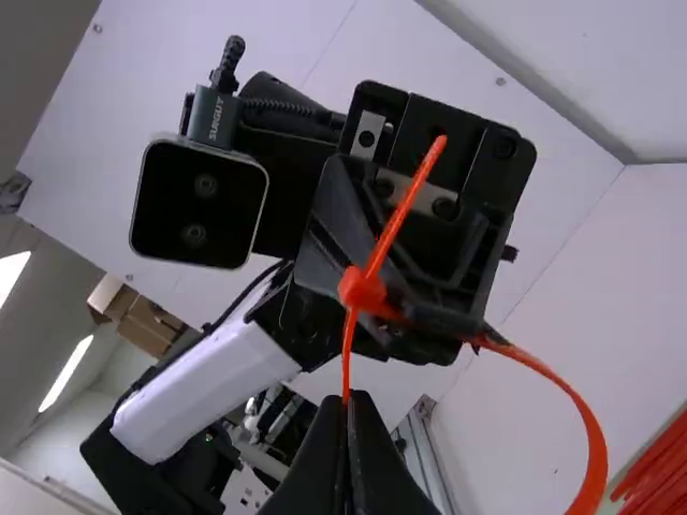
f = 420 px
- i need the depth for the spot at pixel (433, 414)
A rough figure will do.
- About 35 inches from the camera.
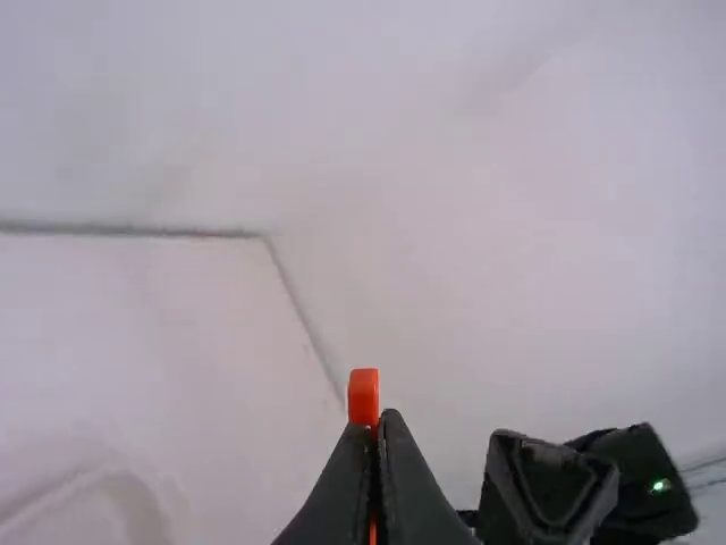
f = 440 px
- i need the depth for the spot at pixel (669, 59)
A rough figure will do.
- About 31 inches from the camera.
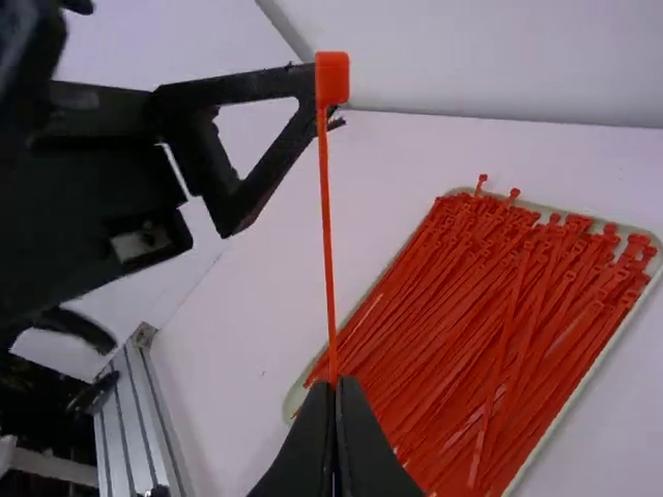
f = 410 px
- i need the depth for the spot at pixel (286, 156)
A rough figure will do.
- About 6 inches from the camera.
